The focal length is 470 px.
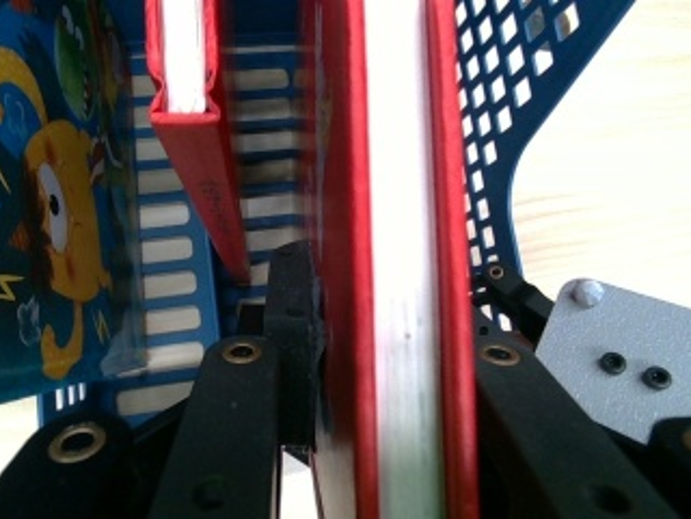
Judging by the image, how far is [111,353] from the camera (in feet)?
0.739

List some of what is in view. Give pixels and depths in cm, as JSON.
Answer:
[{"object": "yellow monster", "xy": [74, 215], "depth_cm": 19.6}, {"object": "red book", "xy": [396, 260], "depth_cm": 5.7}]

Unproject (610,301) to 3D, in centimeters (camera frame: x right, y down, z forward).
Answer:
(5.5, 0.9, 10.3)

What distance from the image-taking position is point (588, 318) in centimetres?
10.3

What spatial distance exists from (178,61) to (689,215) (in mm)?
456

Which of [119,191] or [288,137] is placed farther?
[288,137]

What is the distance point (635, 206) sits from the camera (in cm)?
39.8

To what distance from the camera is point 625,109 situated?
41.2 centimetres

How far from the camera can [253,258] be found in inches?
12.45

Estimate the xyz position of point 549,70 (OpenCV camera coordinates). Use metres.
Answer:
(0.093, -0.087, 0.225)

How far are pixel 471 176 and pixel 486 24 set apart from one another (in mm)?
107

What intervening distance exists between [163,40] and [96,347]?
0.593ft

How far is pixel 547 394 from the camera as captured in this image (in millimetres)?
67

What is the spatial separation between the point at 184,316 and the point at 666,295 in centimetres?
36.8

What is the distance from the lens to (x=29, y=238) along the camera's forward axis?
155mm

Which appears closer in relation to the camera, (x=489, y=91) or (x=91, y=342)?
(x=91, y=342)

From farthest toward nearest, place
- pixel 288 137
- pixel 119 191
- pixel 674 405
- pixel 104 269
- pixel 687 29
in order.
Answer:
pixel 687 29 > pixel 288 137 > pixel 119 191 > pixel 104 269 > pixel 674 405

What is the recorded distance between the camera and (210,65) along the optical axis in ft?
0.222
